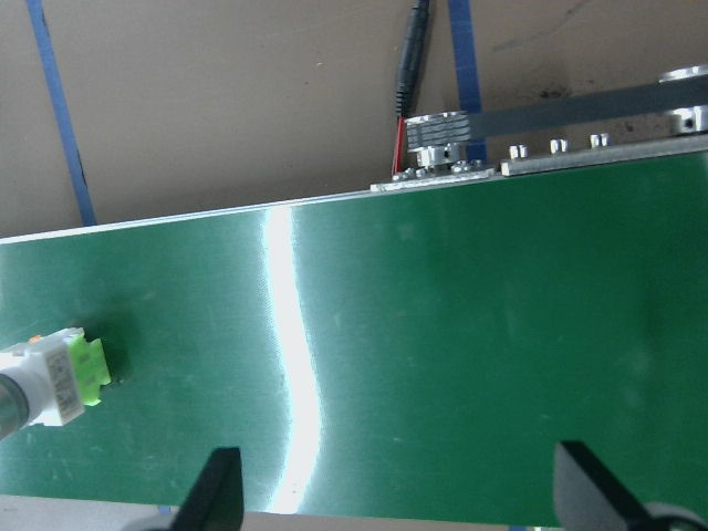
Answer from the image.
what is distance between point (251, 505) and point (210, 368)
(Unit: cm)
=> Roughly 7.4 cm.
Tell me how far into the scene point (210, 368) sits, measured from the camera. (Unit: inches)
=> Roughly 10.0 in.
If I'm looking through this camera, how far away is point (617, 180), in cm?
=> Roughly 18.5 cm.
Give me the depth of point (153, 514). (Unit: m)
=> Roughly 0.376 m.
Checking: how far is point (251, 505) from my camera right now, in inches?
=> Roughly 10.2 in.
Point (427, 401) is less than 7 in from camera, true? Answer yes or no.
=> No.
